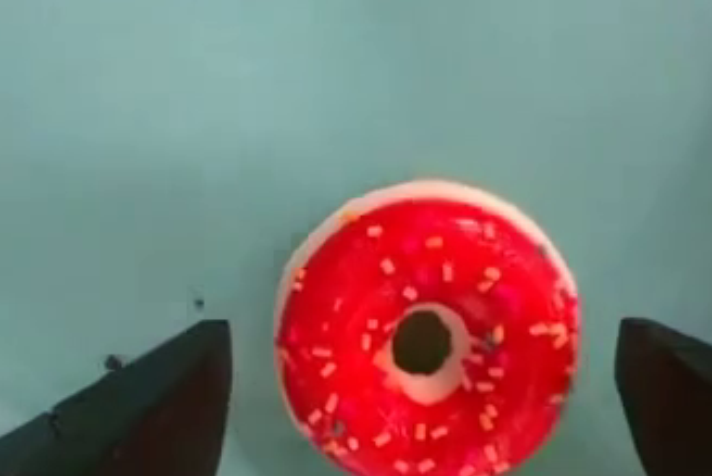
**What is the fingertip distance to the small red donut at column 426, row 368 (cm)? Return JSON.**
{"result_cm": 0.4}

